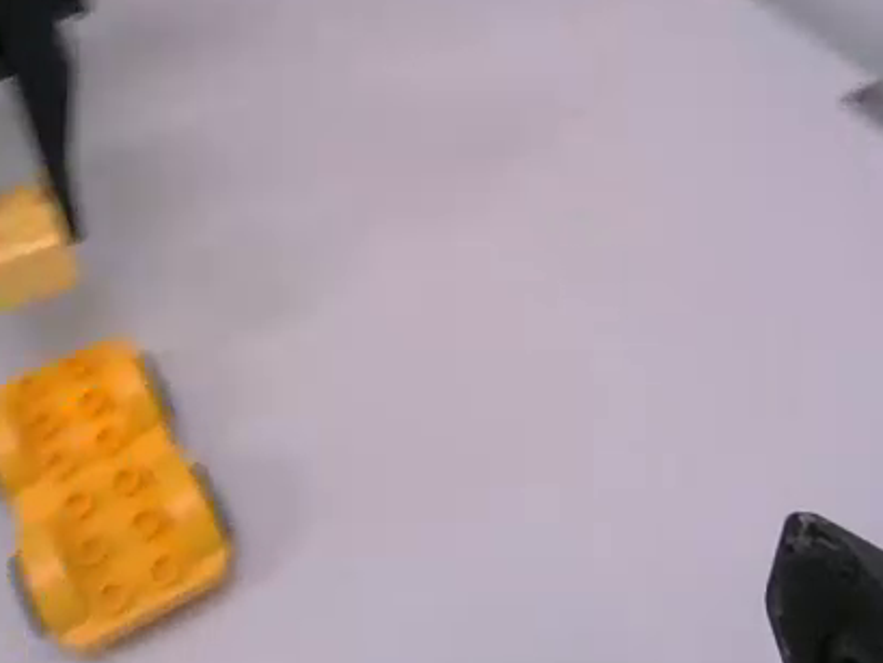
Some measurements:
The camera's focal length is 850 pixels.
| the paler yellow block at (9, 240) camera depth | 9.9 in. |
| the paler yellow block at (9, 240) L/R | Left. |
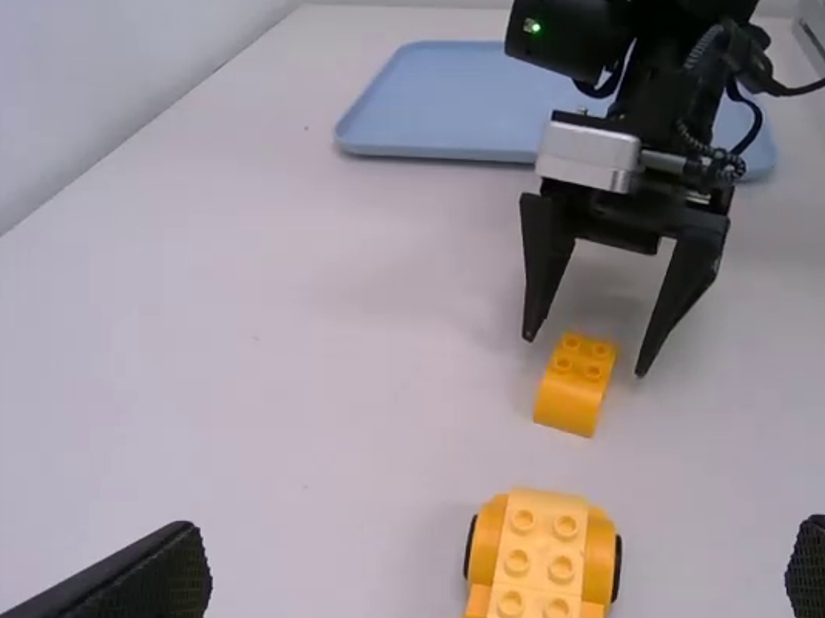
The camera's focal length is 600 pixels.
| the yellow block at (579, 373) camera depth | 12.0 in. |
| the yellow block at (579, 373) L/R | Right. |
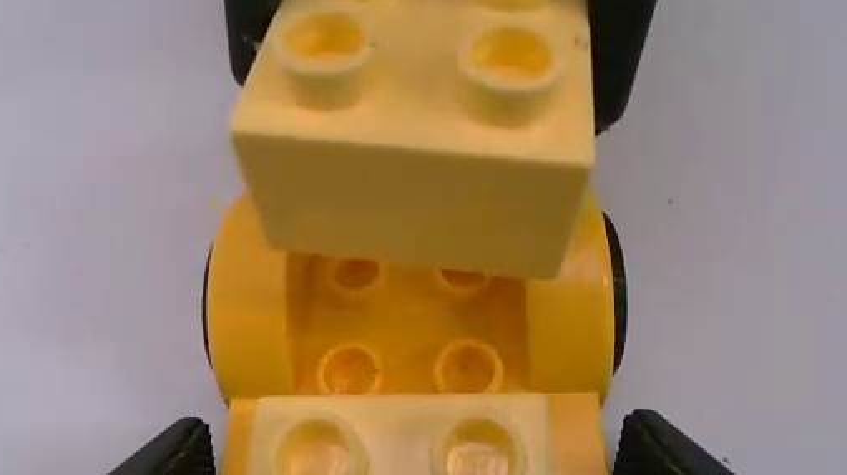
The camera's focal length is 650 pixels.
| the yellow block at (414, 113) camera depth | 2.3 in. |
